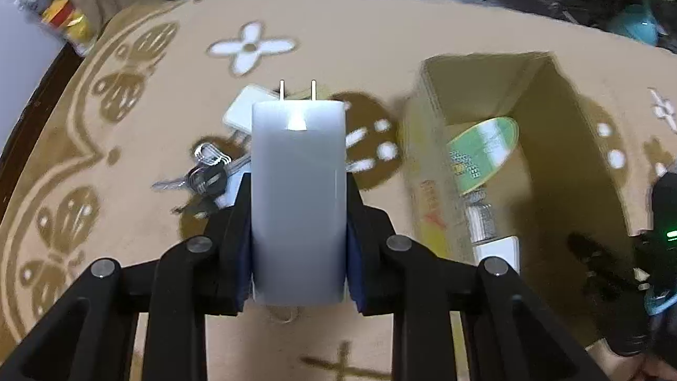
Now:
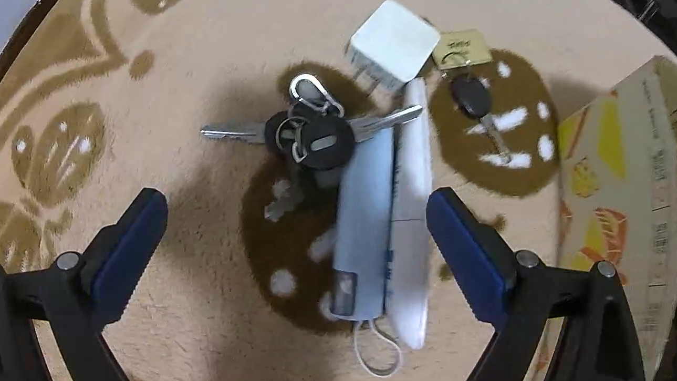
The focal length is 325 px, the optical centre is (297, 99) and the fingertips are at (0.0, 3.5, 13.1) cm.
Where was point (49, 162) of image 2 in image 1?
[65, 226]
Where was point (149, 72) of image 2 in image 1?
[119, 160]
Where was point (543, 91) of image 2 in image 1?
[382, 111]
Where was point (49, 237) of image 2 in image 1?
[71, 271]
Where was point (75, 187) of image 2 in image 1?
[85, 235]
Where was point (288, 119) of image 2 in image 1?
[195, 171]
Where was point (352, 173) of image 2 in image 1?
[229, 195]
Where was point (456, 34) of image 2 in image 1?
[301, 92]
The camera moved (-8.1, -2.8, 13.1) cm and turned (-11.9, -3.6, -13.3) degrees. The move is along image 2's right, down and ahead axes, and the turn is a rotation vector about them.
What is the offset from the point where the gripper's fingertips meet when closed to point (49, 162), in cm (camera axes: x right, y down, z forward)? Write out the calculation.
Same point in image 1: (65, 226)
Lens distortion: too large to triangulate
Depth ≈ 19.9 cm
Right of the camera ≈ -19.8 cm
Down from the camera ≈ 5.0 cm
From the fingertips = (right, down, depth) − fingertips = (-19.8, 5.0, 19.9) − (0.0, 3.5, 13.1) = (-19.8, 1.5, 6.8) cm
Between the fingers? no
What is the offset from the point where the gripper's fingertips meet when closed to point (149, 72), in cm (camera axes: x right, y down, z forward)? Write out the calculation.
Same point in image 1: (119, 160)
Lens distortion: too large to triangulate
Depth ≈ 22.1 cm
Right of the camera ≈ -10.9 cm
Down from the camera ≈ -2.0 cm
From the fingertips = (right, down, depth) − fingertips = (-10.9, -2.0, 22.1) − (0.0, 3.5, 13.1) = (-10.9, -5.5, 9.0) cm
Between the fingers? no
